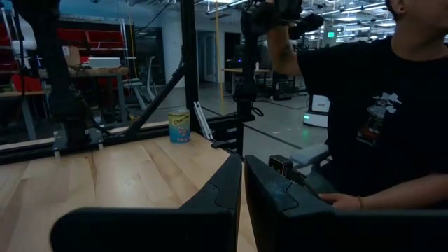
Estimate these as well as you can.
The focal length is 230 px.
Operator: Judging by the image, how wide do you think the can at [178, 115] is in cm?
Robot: 6.4 cm
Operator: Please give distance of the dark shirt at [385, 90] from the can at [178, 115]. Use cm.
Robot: 53.7 cm
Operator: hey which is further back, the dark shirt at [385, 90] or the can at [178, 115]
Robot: The can
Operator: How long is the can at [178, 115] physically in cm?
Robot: 10.2 cm
